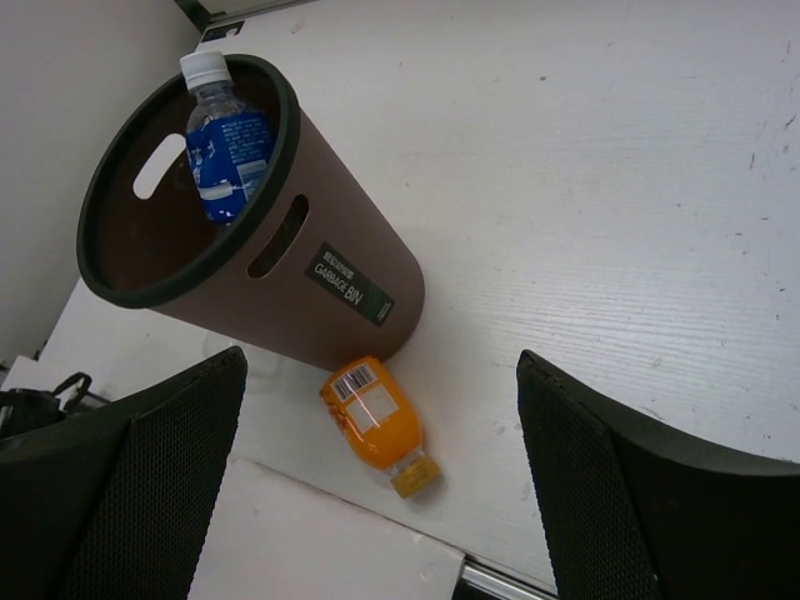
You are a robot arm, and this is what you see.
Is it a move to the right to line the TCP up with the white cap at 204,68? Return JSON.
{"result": false}

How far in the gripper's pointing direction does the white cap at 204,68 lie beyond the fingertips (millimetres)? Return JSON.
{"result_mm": 251}

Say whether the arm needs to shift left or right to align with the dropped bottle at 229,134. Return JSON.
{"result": "left"}

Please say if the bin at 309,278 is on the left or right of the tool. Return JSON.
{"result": "left"}

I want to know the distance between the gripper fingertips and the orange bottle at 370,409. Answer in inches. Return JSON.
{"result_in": 10.4}

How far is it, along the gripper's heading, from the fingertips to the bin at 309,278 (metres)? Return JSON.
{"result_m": 0.149}

